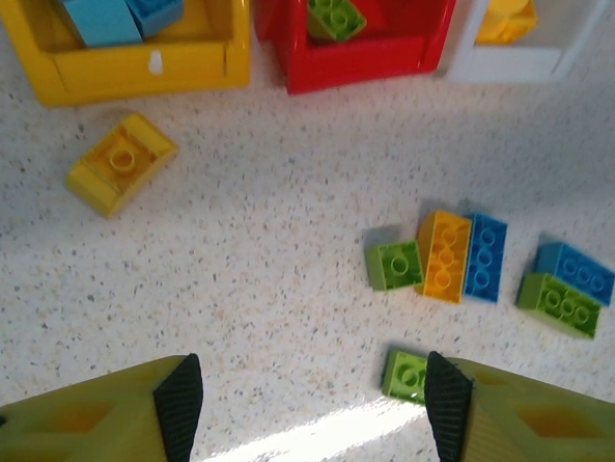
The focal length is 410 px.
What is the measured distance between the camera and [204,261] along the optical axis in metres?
0.262

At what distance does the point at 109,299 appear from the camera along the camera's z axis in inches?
9.53

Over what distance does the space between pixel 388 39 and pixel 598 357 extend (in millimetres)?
324

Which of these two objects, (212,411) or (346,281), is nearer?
(212,411)

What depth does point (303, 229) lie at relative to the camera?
0.934 ft

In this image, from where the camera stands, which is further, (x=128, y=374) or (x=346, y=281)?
(x=346, y=281)

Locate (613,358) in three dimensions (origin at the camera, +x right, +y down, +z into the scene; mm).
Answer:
(273, 114, 356)

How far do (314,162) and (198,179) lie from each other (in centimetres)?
8.3

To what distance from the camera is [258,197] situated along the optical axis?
278 millimetres

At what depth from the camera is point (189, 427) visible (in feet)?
0.284

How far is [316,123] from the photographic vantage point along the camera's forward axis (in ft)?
0.979

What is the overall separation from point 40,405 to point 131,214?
0.201 meters

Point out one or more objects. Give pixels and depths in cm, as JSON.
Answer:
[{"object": "loose yellow brick", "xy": [120, 162], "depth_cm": 23.5}, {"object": "yellow bin", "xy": [134, 68], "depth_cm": 22.6}, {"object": "green brick", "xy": [558, 305], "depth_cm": 32.1}, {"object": "blue brick", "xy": [576, 274], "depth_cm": 32.8}]

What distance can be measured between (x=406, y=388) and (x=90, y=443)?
261mm

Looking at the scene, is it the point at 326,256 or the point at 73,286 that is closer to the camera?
the point at 73,286

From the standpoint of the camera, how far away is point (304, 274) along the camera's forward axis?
281mm

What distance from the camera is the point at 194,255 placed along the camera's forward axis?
26.0cm

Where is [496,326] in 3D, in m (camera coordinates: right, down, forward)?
(0.152, 0.077, 0.323)
